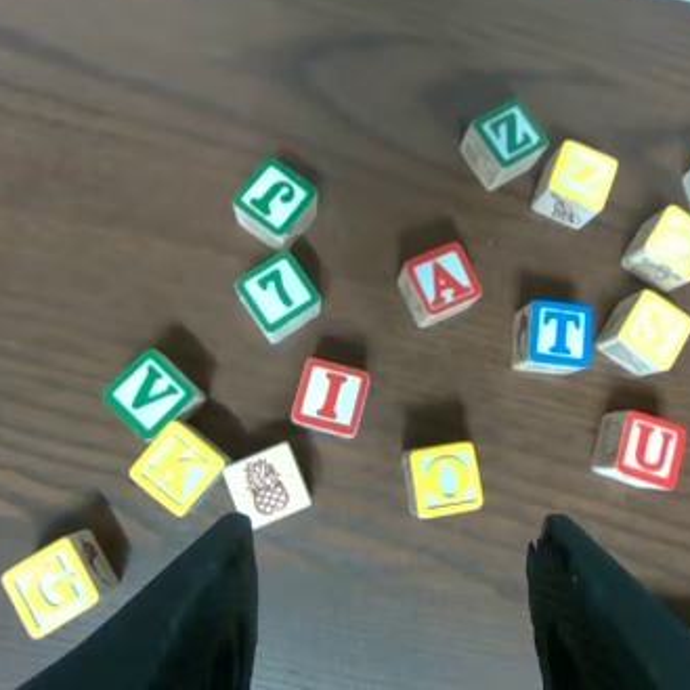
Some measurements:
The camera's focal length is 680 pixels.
If the yellow cube at [441, 472] is handed over to where the yellow-faced cube at [181, 462] sits, which way does it travel in the image, right or left?
left
If I poke the right side of the yellow-faced cube at [181, 462], as seen in the image, does it move closer to the yellow cube at [441, 472]?
no
